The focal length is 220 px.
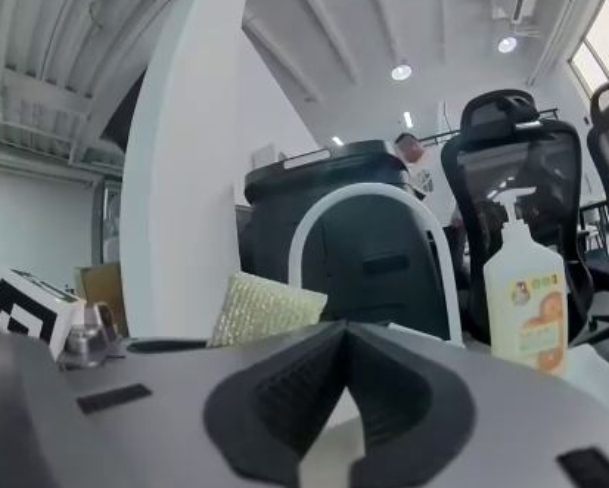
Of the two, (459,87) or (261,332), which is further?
(459,87)

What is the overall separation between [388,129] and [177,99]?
5.82 meters

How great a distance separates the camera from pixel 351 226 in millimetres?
553

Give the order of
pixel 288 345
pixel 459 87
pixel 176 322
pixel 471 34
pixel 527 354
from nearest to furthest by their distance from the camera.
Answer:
1. pixel 288 345
2. pixel 527 354
3. pixel 176 322
4. pixel 471 34
5. pixel 459 87

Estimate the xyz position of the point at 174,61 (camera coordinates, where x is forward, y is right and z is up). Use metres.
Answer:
(0.452, -0.371, 0.459)

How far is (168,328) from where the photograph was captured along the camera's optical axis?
1.373ft

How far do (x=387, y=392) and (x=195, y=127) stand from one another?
2.143 ft

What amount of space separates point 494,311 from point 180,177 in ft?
2.07

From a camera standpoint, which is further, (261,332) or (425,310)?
(425,310)

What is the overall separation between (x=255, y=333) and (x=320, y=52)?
19.518 ft

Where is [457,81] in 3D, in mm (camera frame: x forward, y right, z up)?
(3754, 3643, 4008)

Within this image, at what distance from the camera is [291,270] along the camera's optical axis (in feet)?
0.89

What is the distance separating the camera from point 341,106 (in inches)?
203.63

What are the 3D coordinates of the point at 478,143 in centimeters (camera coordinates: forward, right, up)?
(44.9, 46.8, 27.0)

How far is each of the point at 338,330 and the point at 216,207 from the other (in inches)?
21.27

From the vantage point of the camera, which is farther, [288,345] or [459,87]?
[459,87]

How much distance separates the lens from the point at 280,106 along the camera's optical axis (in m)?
2.58

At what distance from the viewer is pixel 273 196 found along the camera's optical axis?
0.65m

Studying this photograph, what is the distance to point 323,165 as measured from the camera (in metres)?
0.54

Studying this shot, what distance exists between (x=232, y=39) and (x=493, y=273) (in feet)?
3.42

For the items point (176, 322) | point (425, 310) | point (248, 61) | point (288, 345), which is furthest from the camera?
point (248, 61)

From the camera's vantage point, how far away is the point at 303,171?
560 mm

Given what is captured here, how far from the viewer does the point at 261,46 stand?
3942 millimetres
